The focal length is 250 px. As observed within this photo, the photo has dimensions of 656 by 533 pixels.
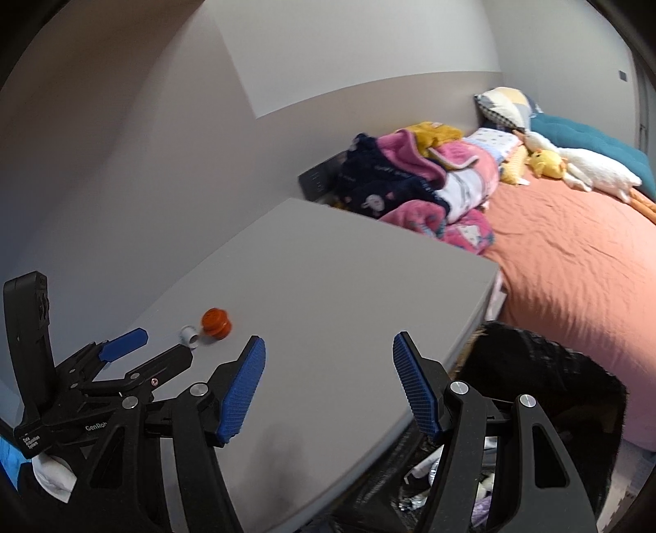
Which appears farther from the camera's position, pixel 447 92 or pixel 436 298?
pixel 447 92

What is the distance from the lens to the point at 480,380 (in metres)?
0.39

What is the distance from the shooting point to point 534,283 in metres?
0.52

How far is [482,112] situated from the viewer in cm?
112.4

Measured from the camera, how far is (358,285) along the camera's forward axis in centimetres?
32.8

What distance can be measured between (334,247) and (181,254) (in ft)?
1.09

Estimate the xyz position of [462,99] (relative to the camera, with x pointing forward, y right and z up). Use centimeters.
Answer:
(97.8, 73.1, 96.9)

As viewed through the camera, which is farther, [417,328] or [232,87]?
[232,87]

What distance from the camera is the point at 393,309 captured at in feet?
0.94

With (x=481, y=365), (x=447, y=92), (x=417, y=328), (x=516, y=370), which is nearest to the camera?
(x=417, y=328)

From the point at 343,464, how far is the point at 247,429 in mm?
110

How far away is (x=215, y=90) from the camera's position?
0.37 m

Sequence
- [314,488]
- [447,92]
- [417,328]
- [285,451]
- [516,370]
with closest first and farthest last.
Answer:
[314,488] < [285,451] < [417,328] < [516,370] < [447,92]

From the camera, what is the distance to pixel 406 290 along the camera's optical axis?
299 mm

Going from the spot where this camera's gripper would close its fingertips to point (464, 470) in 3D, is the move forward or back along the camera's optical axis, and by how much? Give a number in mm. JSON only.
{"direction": "back", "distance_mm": 87}

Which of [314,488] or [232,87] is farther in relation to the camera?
[232,87]

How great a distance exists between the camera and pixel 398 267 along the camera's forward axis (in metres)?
0.33

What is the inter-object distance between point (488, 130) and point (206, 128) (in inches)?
59.83

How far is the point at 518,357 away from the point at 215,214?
0.63 meters

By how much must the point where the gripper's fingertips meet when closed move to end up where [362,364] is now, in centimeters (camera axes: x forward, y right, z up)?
(11.9, 3.3, -5.5)

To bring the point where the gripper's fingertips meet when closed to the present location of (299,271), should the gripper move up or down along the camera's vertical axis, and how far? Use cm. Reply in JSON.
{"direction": "up", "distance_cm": 4.4}

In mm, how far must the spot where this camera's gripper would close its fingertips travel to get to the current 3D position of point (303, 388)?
147

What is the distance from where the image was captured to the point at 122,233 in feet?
1.20

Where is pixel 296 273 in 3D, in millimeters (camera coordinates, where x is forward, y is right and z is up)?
(385, -50, 4)

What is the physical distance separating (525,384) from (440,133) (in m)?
0.75

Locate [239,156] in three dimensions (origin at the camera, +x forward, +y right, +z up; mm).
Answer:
(476, -193, 257)

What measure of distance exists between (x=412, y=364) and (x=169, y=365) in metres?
0.14
